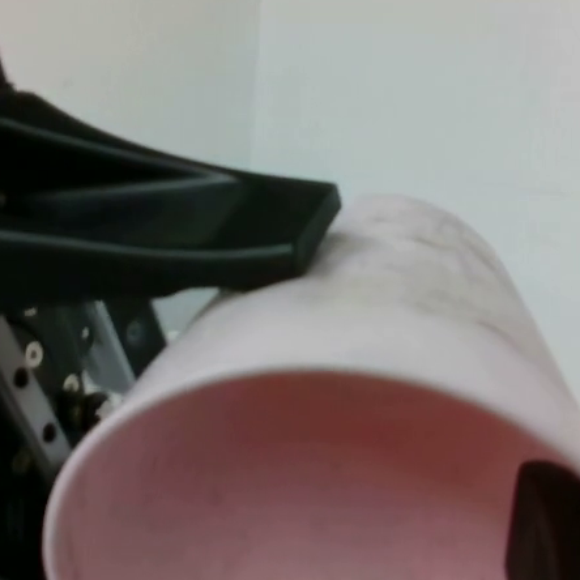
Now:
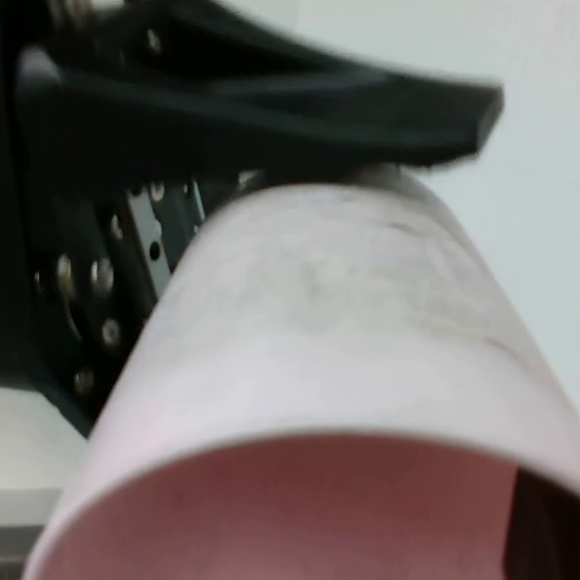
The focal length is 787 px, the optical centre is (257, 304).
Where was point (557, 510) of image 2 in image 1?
on the gripper
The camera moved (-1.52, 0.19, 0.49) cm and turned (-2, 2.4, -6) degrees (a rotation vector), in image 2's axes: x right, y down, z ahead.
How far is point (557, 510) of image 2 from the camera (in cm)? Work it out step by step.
Match in image 1: it moves with the camera, so can't triangulate
Estimated depth ≈ 9.6 cm
